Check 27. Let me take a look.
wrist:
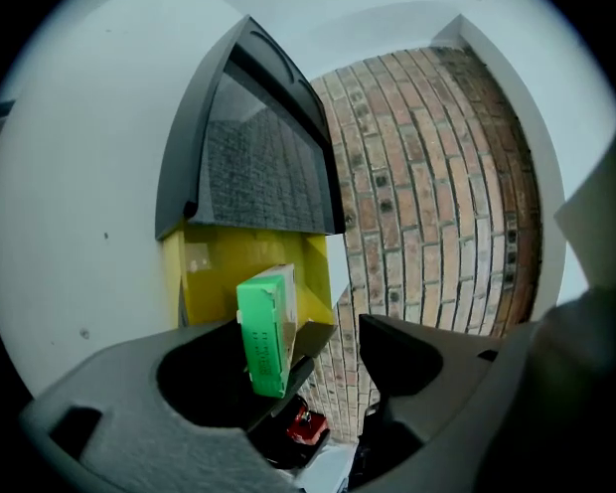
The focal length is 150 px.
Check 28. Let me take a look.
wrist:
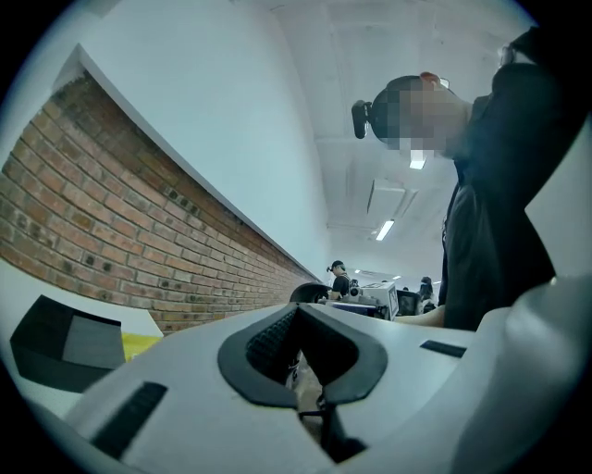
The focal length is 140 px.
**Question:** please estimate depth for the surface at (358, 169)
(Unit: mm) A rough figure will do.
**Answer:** approx. 2257 mm

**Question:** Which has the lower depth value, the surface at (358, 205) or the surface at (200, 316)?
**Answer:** the surface at (200, 316)

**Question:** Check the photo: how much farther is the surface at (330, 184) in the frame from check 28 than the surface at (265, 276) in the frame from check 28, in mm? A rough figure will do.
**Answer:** approx. 1352 mm

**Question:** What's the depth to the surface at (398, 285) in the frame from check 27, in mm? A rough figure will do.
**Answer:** approx. 431 mm

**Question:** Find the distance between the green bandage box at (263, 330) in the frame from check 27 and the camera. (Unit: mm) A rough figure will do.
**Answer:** approx. 69 mm

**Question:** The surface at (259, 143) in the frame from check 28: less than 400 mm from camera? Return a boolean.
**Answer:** false

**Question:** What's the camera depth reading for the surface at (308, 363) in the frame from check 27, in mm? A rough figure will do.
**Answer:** approx. 443 mm

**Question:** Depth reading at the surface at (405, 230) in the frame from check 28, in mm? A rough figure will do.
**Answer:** approx. 3395 mm

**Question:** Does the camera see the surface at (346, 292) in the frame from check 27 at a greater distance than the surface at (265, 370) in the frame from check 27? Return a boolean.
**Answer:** true

